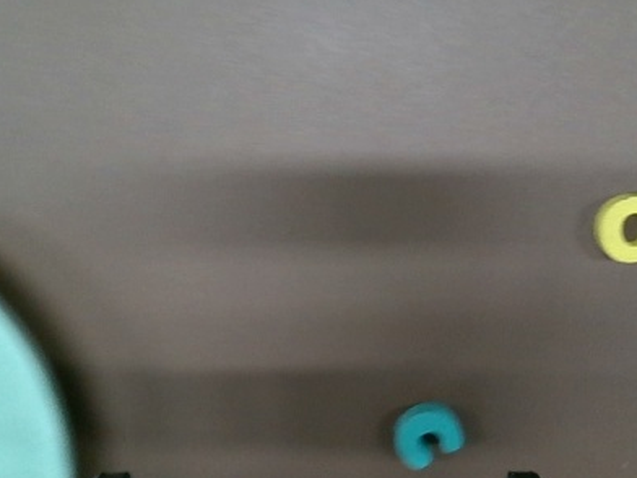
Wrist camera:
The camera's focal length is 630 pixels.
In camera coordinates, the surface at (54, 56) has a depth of 0.236 meters.
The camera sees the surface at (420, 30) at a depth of 0.223 meters.
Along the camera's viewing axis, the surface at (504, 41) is 0.221 meters out.
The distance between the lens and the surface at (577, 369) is 0.240 meters.
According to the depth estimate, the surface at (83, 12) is 0.232 meters from the camera.
